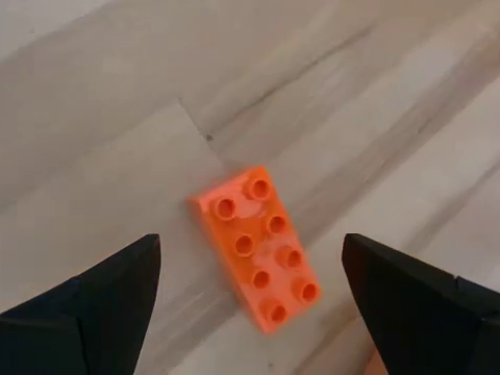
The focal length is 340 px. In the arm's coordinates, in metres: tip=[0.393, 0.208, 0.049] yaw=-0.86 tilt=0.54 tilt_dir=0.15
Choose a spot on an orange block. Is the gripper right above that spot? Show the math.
Orange block: at (246, 222)
Where the gripper would land: (226, 240)
Error right in the picture: about 0.009 m
Error up in the picture: about 0.007 m
Picture right, in the arm's axes = (cos(yaw), sin(yaw)) = (cos(-0.86), sin(-0.86)) = (0.652, -0.758)
Picture up, in the arm's axes = (-sin(yaw), cos(yaw)) = (0.758, 0.652)
Move = error right * picture right + error up * picture up = 0.009 * (0.652, -0.758) + 0.007 * (0.758, 0.652) = (0.011, -0.002) m
New position = tip + move = (0.393, 0.208) + (0.011, -0.002) = (0.404, 0.206) m
Length of the move = sqrt(0.011^2 + (-0.002)^2) = 0.011 m
Lined up (within 0.02 m)? 0.011 < 0.02, so yes
